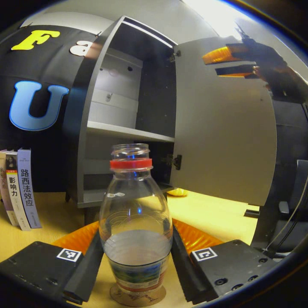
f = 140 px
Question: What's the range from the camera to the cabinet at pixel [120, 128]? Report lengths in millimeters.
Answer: 330 mm, roughly.

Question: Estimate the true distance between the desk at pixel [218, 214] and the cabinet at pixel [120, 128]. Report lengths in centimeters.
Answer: I'd say 60.3 cm.

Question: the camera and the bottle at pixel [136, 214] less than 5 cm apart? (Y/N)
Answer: N

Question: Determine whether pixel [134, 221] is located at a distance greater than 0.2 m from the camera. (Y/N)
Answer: N

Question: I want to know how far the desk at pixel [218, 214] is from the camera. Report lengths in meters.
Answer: It's roughly 0.545 m from the lens.

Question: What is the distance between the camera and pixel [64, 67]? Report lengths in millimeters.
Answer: It's roughly 517 mm from the lens.

